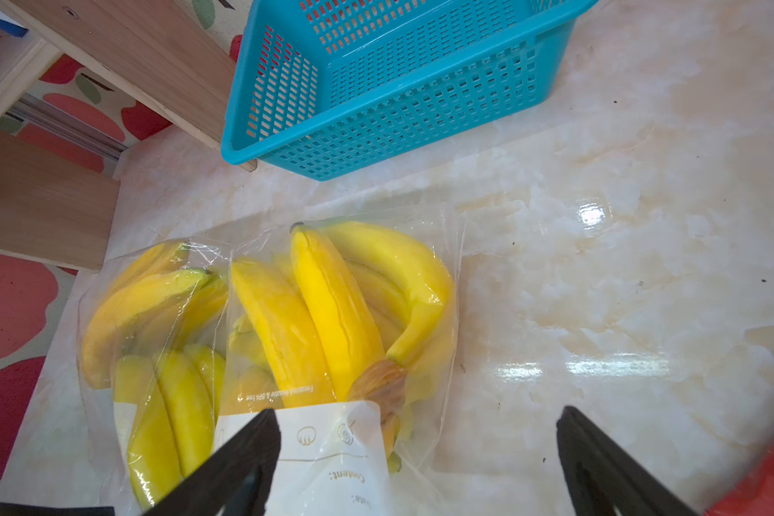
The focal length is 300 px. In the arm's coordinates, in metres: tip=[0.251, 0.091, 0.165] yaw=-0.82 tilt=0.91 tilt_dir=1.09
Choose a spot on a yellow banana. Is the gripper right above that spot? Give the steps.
Yellow banana: at (349, 333)
Going straight down, the gripper lands at: (497, 402)
Offset right in the image ≈ -0.070 m
Offset up in the image ≈ 0.038 m
Image right, in the arm's axes = (cos(yaw), sin(yaw)) = (cos(-0.82), sin(-0.82)) = (0.682, -0.731)
Image up, in the arm's axes = (-sin(yaw), cos(yaw)) = (0.731, 0.682)
Move = offset right × image right + offset up × image up = -0.070 × (0.682, -0.731) + 0.038 × (0.731, 0.682) = (-0.020, 0.077) m
Goal = tip + move = (0.251, 0.091) + (-0.020, 0.077) = (0.231, 0.168) m
Length of the move = √((-0.020)² + 0.077²) = 0.080 m
Lined up (within 0.02 m)? 0.080 ≥ 0.02, so no
